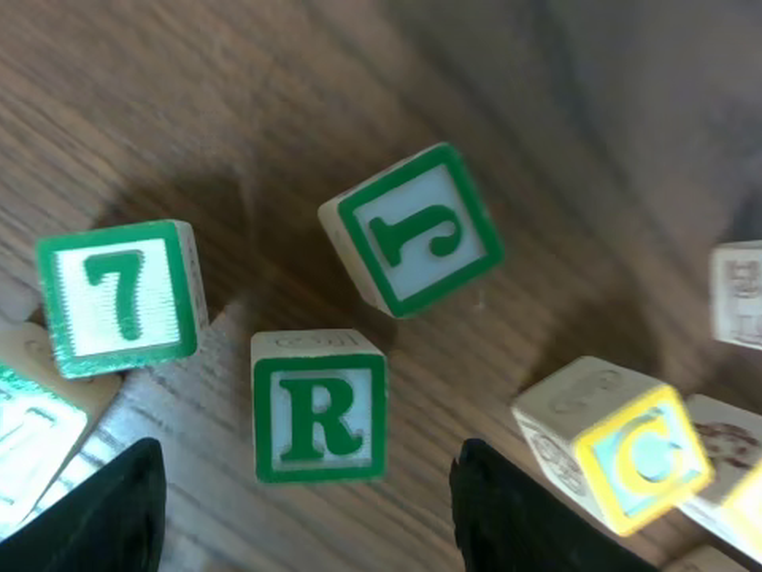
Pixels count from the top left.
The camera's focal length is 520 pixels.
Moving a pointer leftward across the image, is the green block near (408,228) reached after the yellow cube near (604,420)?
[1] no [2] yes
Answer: 2
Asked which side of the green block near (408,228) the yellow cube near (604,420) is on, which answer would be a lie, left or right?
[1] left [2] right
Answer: 1
